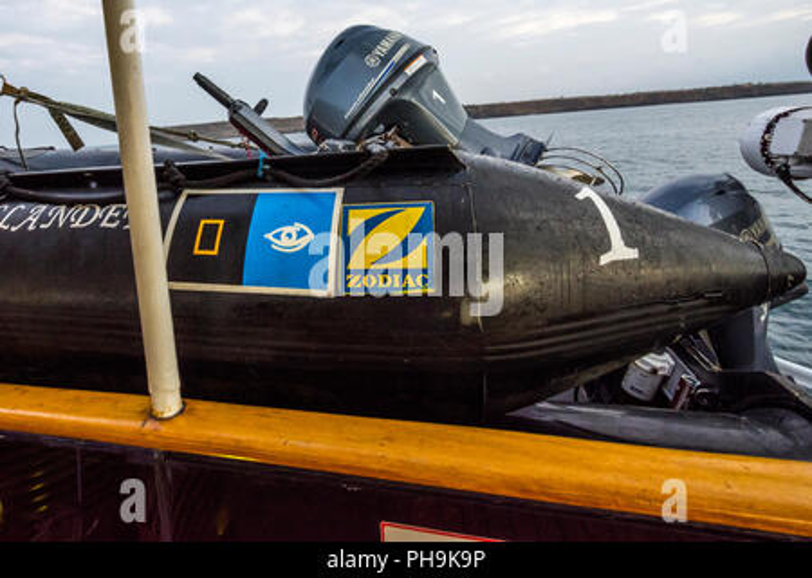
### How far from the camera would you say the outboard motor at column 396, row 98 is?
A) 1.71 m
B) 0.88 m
A

